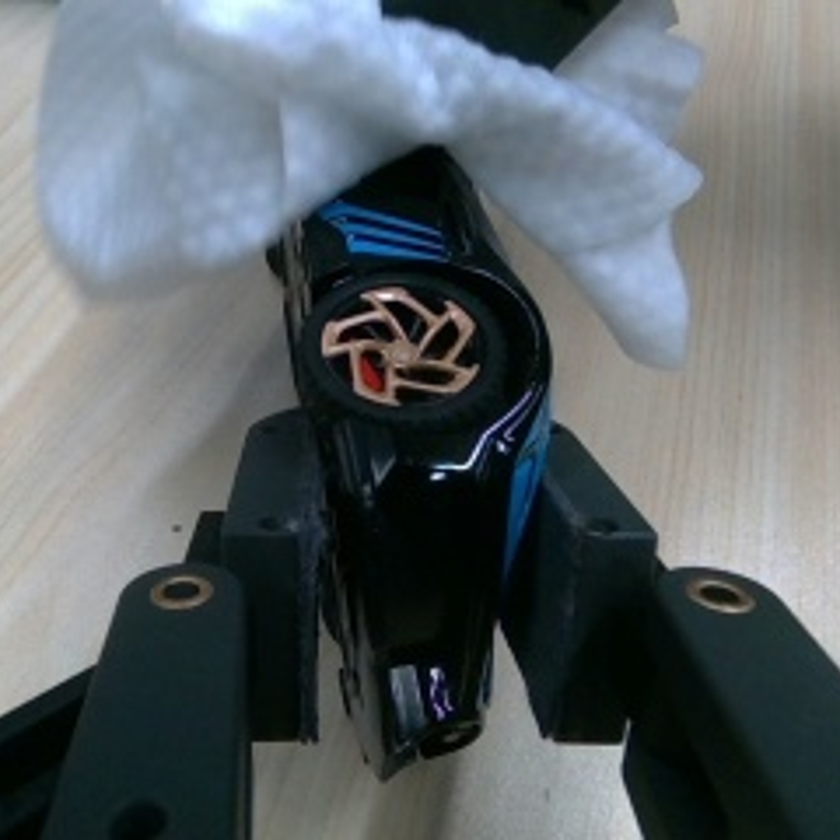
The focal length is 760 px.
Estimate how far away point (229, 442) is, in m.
0.154
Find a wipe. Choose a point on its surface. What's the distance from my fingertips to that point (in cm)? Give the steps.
Where the fingertips would meet: at (400, 470), depth ≈ 11.4 cm
Wipe: at (229, 103), depth ≈ 8.3 cm
Ahead = object depth − fingertip depth = 8.3 − 11.4 = -3.1 cm
Right of the fingertips ≈ -2.1 cm
Down from the fingertips ≈ -4.2 cm
Total distance = √(ahead² + right² + down²) = √((-3.1)² + (-2.1)² + (-4.2)²) = 5.6 cm
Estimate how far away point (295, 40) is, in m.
0.077
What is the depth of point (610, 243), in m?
0.096
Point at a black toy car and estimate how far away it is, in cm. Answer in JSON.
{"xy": [421, 358], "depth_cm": 7.0}
